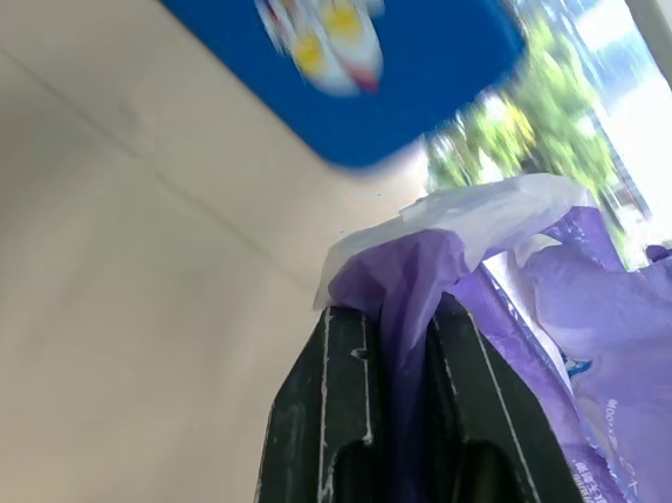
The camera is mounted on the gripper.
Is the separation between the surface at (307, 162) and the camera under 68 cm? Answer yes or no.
Yes
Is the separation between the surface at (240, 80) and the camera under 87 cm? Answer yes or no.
Yes
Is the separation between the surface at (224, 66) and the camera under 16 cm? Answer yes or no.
No
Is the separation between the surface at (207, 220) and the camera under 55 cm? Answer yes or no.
Yes
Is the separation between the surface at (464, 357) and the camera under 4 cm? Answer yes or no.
No
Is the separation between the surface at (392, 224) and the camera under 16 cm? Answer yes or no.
Yes
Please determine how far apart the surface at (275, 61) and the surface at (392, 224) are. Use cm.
I'd say 30.5 cm.
